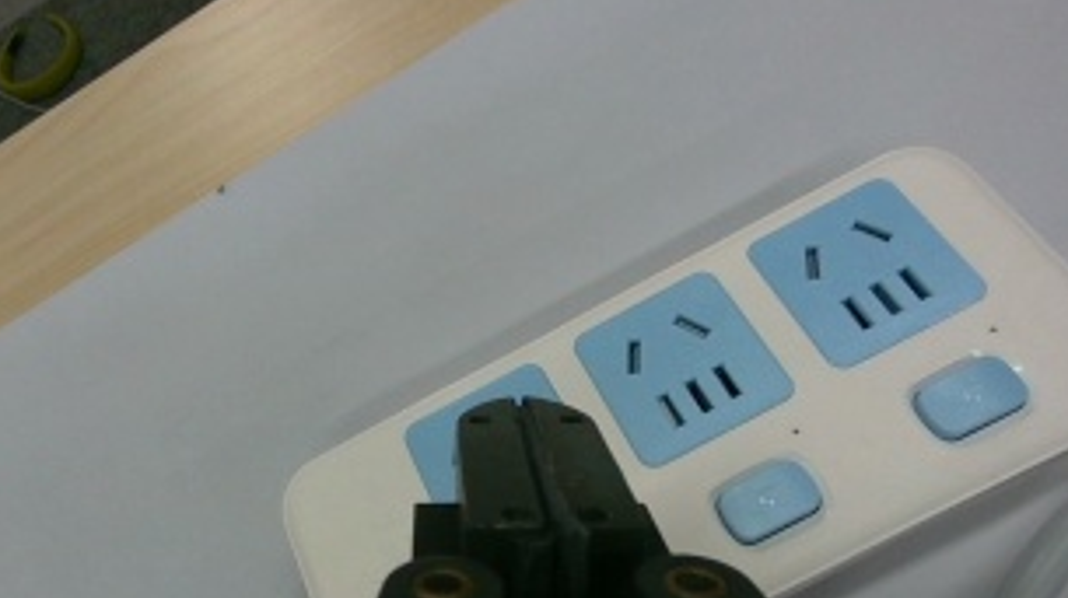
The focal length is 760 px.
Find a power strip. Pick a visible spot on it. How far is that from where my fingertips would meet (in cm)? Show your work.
Where the fingertips would meet: at (523, 460), depth ≈ 11.4 cm
Power strip: at (873, 354), depth ≈ 14.7 cm
Ahead = object depth - fingertip depth = 14.7 - 11.4 = 3.3 cm
Right of the fingertips ≈ 7.1 cm
Down from the fingertips ≈ -1.8 cm
Straight-line distance = √(ahead² + right² + down²) = √(3.3² + 7.1² + (-1.8)²) = 8.0 cm
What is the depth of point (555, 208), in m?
0.209
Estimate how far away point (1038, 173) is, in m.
0.183
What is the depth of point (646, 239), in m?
0.200
